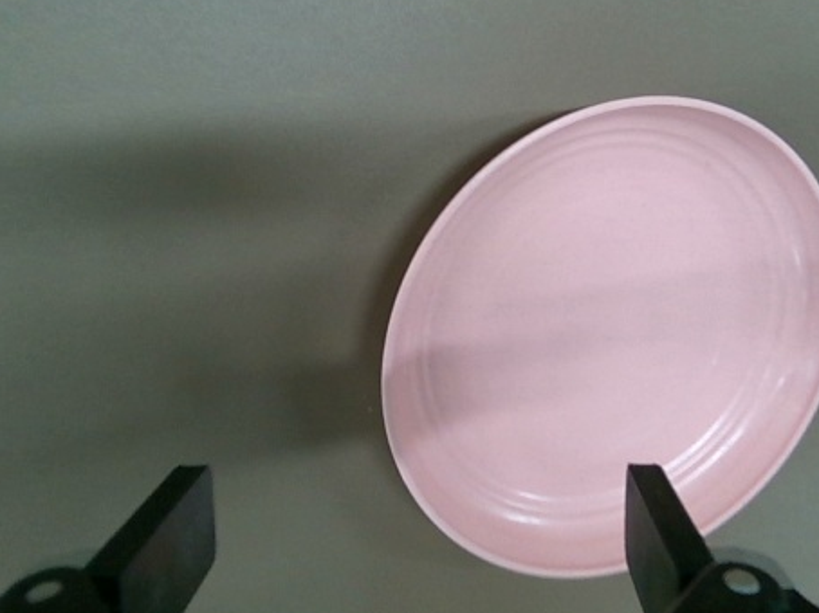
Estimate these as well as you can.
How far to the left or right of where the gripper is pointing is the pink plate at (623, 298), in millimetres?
75 mm right.
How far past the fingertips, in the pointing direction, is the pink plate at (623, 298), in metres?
0.125 m in the pointing direction.
